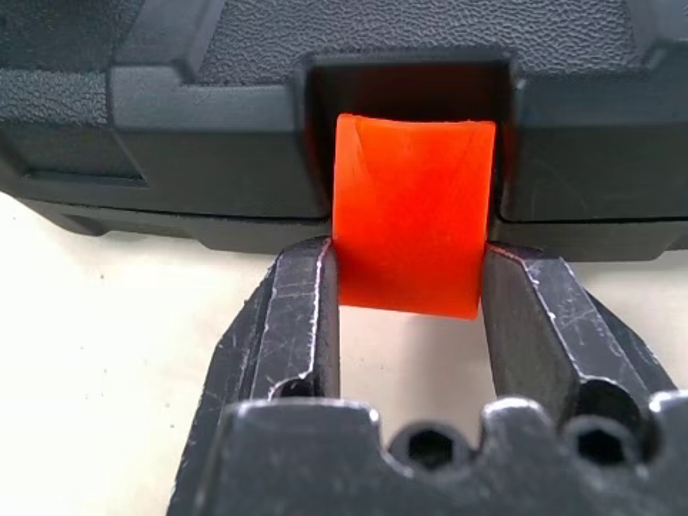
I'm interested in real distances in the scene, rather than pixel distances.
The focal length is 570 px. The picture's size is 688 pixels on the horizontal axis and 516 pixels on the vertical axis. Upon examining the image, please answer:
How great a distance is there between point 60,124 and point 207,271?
0.175 ft

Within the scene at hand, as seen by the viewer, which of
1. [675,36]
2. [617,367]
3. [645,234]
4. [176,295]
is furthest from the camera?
[176,295]

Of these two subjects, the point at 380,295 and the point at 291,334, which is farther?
the point at 380,295

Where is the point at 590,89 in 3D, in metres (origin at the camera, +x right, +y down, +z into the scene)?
(0.039, -0.027, 0.087)

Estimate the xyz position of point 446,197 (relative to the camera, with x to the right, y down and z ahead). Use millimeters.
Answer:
(17, -10, 93)

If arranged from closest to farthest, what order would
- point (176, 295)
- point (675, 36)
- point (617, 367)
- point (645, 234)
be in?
point (617, 367)
point (675, 36)
point (645, 234)
point (176, 295)

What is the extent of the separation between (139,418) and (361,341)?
55 mm

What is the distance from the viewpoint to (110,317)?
149 millimetres

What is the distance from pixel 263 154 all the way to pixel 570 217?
59 millimetres

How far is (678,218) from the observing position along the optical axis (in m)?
0.10

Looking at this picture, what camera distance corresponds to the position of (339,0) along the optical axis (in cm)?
10.3

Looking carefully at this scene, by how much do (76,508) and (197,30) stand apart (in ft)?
0.34

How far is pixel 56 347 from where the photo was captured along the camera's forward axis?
5.75 inches

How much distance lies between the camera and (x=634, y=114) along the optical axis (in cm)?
8.4

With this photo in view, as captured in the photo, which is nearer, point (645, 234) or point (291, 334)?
point (291, 334)

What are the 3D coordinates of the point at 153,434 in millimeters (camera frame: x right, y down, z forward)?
(-43, 40, 131)

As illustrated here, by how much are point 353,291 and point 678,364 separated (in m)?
0.07

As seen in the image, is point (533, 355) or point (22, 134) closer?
point (533, 355)

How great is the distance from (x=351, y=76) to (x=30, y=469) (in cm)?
11.5

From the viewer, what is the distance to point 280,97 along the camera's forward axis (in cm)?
9.7

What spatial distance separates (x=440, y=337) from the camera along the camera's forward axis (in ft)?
0.43

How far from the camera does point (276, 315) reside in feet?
0.24

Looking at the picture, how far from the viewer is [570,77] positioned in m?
0.09
